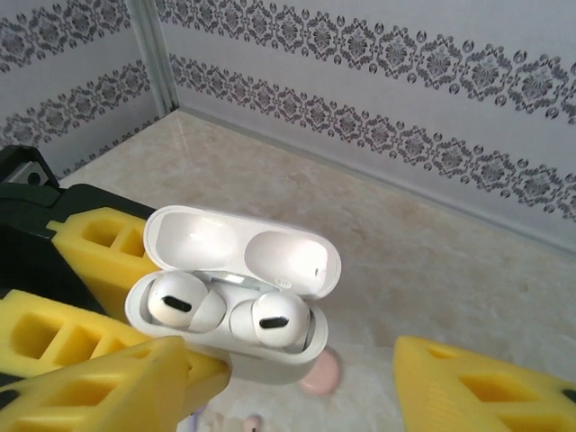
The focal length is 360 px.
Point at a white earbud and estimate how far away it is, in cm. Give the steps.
Position in the image: (181, 301)
Edge pixels: (149, 292), (225, 311)
Apparent size = sqrt((225 - 149)^2 + (311 - 292)^2) = 78 px
True size: about 2.1 cm
Depth = focal length * true size / apparent size = 360 * 2.1 / 78 = 9.7 cm
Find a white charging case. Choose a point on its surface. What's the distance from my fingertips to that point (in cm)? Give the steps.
Where the fingertips would meet: at (290, 353), depth: about 9.3 cm
White charging case: at (189, 238), depth: about 11.1 cm
Forward = object depth - fingertip depth = 11.1 - 9.3 = 1.8 cm
Right of the fingertips: about -3.2 cm
Down from the fingertips: about -2.9 cm
Total distance = sqrt(forward^2 + right^2 + down^2) = sqrt(1.8^2 + (-3.2)^2 + (-2.9)^2) = 4.7 cm
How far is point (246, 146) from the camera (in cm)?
69.4
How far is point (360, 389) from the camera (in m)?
0.381
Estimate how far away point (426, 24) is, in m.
0.450
